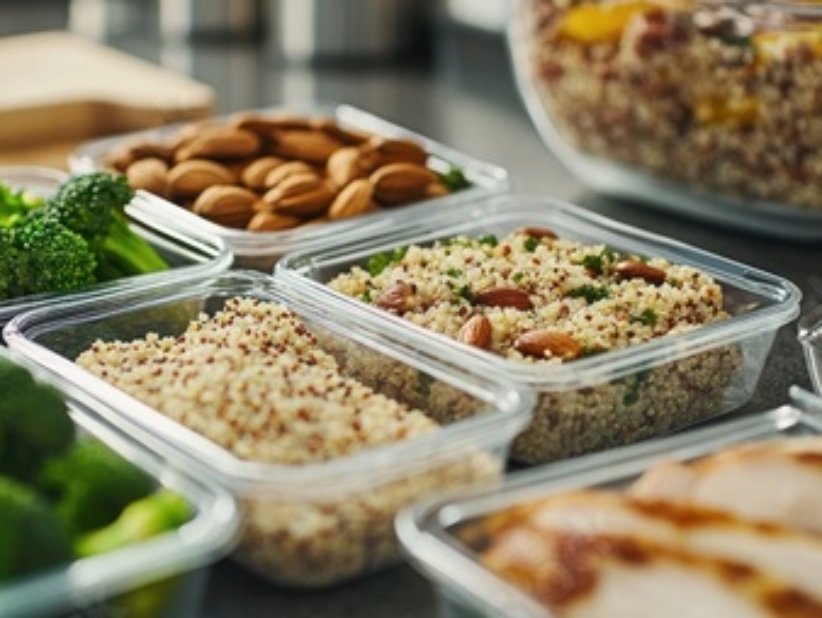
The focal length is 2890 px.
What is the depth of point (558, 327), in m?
0.885
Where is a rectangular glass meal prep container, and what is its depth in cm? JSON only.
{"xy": [283, 495], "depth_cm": 76.7}
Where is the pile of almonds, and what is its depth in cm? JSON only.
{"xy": [278, 171], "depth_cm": 104.0}
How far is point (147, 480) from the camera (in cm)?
77.1
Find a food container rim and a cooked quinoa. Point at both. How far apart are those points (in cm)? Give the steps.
Food container rim: pixel (251, 470), depth ≈ 76.6 cm
Cooked quinoa: pixel (290, 424), depth ≈ 80.7 cm
Gap in the image plane ≈ 1.3 cm
Depth gap = 80.7 - 76.6 = 4.1 cm
Straight-line distance = √(gap in the image plane² + depth gap²) = √(1.3² + 4.1²) = 4.3 cm
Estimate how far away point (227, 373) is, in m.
0.832
